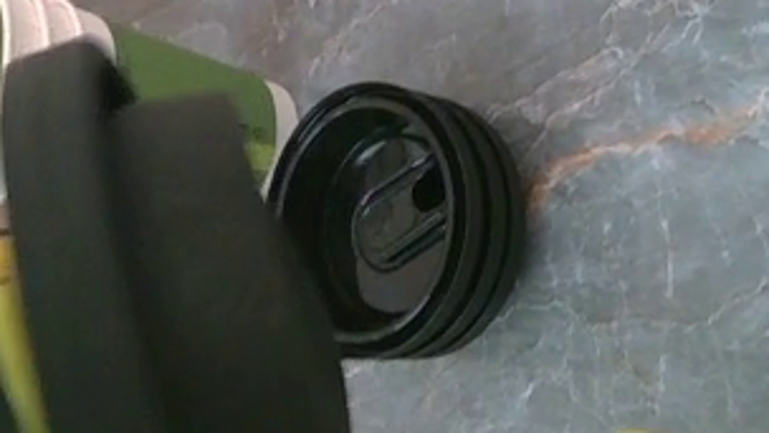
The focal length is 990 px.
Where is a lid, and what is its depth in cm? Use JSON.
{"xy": [398, 201], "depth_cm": 33.1}
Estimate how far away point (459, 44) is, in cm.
36.6
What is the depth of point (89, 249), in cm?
7.7
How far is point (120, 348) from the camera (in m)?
0.07
